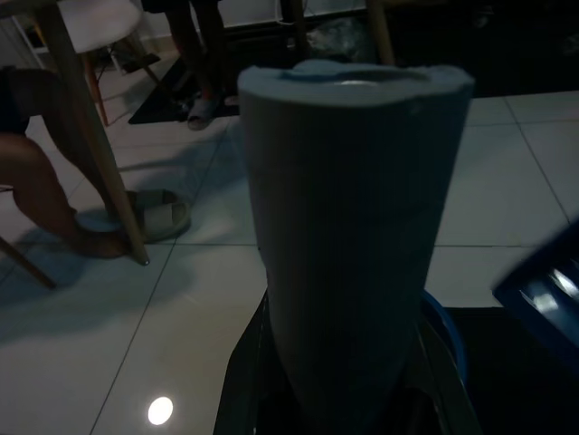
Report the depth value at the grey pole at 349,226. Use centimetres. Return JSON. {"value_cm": 5.2}
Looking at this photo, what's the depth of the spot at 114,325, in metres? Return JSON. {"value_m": 0.933}
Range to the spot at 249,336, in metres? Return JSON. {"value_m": 0.083}
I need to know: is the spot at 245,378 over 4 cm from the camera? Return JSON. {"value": true}
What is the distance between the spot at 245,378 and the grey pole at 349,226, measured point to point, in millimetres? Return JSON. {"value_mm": 35}
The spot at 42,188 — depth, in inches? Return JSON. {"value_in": 34.4}
